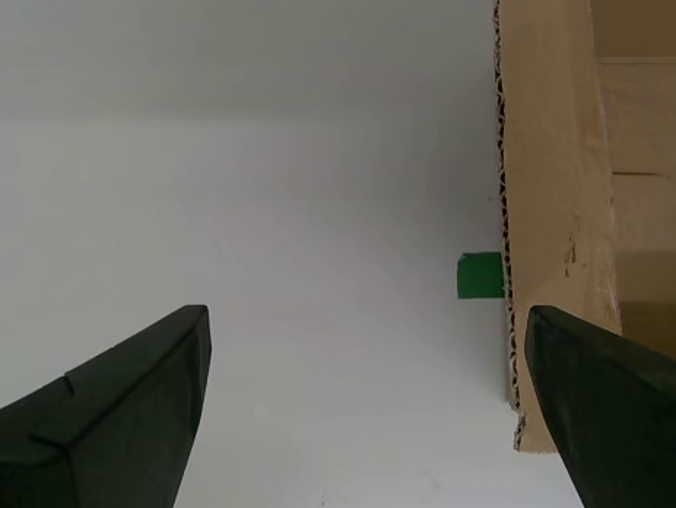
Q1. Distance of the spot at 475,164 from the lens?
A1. 32.7 centimetres

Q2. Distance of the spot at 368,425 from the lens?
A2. 31.4 centimetres

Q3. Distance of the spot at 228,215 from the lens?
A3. 32.3 centimetres

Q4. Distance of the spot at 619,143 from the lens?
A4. 32.0 centimetres

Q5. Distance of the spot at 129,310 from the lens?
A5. 31.7 centimetres

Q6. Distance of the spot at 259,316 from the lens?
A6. 31.8 centimetres

